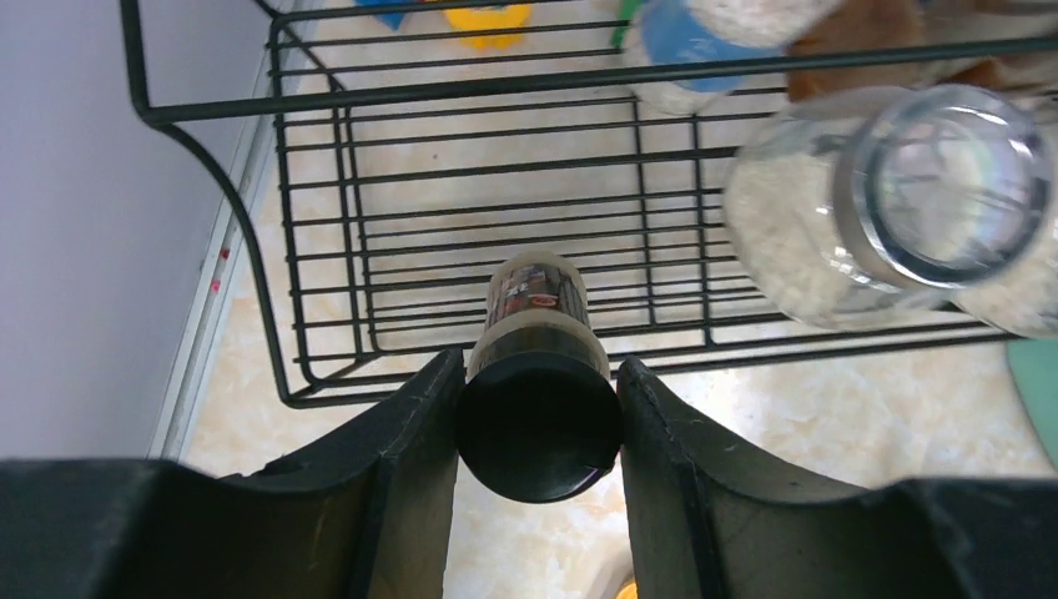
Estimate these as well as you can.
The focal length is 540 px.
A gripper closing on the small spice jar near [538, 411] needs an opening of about 3.2 centimeters.
